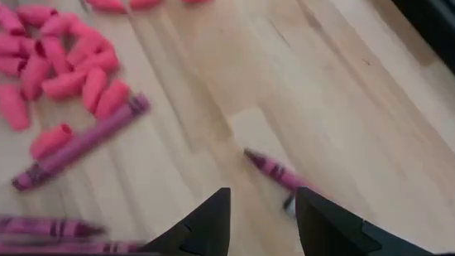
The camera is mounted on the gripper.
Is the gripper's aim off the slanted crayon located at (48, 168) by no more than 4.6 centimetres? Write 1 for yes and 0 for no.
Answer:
0
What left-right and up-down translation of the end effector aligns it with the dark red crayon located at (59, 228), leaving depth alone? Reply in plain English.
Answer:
Slide 10.1 centimetres to the left and 2.7 centimetres down.
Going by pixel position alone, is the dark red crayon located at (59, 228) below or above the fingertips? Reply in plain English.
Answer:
The dark red crayon located at (59, 228) appears below the fingertips in the photo.
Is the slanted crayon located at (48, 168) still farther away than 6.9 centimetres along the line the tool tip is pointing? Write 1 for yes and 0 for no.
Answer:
0
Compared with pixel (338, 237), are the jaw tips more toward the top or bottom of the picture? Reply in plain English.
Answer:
The jaw tips are closer to the top edge than pixel (338, 237).
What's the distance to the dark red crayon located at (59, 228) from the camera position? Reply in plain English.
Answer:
It's 13.2 centimetres away.
